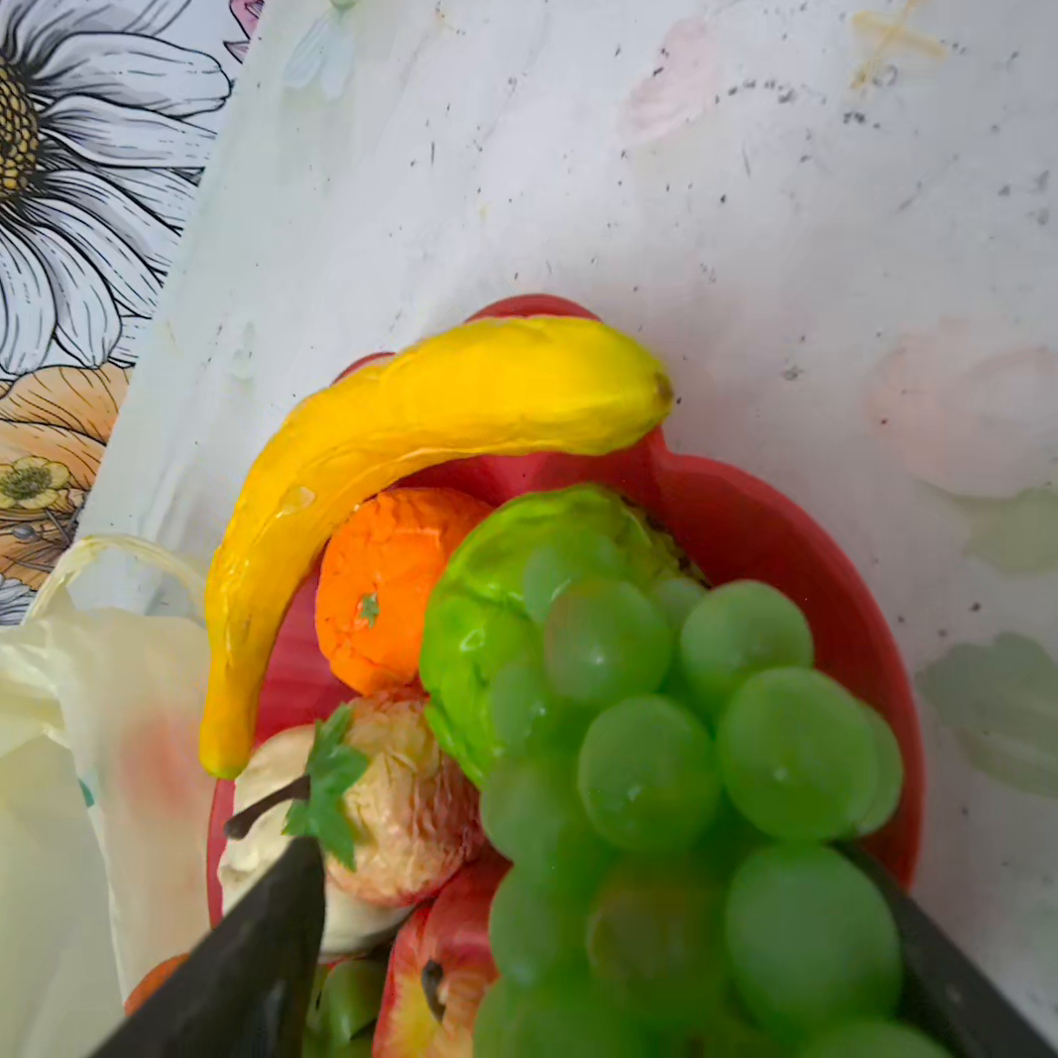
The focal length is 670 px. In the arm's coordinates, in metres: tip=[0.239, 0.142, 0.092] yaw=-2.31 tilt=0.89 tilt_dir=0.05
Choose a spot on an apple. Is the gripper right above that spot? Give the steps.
Apple: pixel (440, 977)
Where the gripper would land: (804, 755)
Gap right in the image ≈ -0.055 m
Gap up in the image ≈ -0.039 m
Image right, in the arm's axes = (cos(yaw), sin(yaw)) = (cos(-2.31), sin(-2.31)) = (-0.674, -0.739)
Image up, in the arm's axes = (-sin(yaw), cos(yaw)) = (0.739, -0.674)
Move = gap right × image right + gap up × image up = -0.055 × (-0.674, -0.739) + (-0.039) × (0.739, -0.674) = (0.008, 0.067) m
Target = tip + move = (0.239, 0.142) + (0.008, 0.067) = (0.247, 0.209) m
Distance to move = √(0.008² + 0.067²) = 0.067 m
Lined up (within 0.02 m)? 0.067 ≥ 0.02, so no
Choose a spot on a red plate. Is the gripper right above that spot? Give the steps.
Red plate: pixel (744, 530)
Where the gripper would land: (804, 755)
Gap right in the image ≈ 0.009 m (as if seen from straight overhead; perspective puts the point's pixel left of the landing spot)
Gap up in the image ≈ 0.048 m
Image right, in the arm's axes = (cos(yaw), sin(yaw)) = (cos(-2.31), sin(-2.31)) = (-0.674, -0.739)
Image up, in the arm's axes = (-sin(yaw), cos(yaw)) = (0.739, -0.674)
Move = gap right × image right + gap up × image up = 0.009 × (-0.674, -0.739) + 0.048 × (0.739, -0.674) = (0.029, -0.039) m
Target = tip + move = (0.239, 0.142) + (0.029, -0.039) = (0.268, 0.103) m
Distance to move = √(0.029² + (-0.039)²) = 0.049 m
Lined up (within 0.02 m)? 0.049 ≥ 0.02, so no
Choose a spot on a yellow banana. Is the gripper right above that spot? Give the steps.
Yellow banana: pixel (506, 386)
Where the gripper would land: (804, 755)
Gap right in the image ≈ -0.026 m
Gap up in the image ≈ 0.075 m
Image right, in the arm's axes = (cos(yaw), sin(yaw)) = (cos(-2.31), sin(-2.31)) = (-0.674, -0.739)
Image up, in the arm's axes = (-sin(yaw), cos(yaw)) = (0.739, -0.674)
Move = gap right × image right + gap up × image up = -0.026 × (-0.674, -0.739) + 0.075 × (0.739, -0.674) = (0.073, -0.031) m
Target = tip + move = (0.239, 0.142) + (0.073, -0.031) = (0.312, 0.111) m
Distance to move = √(0.073² + (-0.031)²) = 0.079 m
Lined up (within 0.02 m)? 0.079 ≥ 0.02, so no
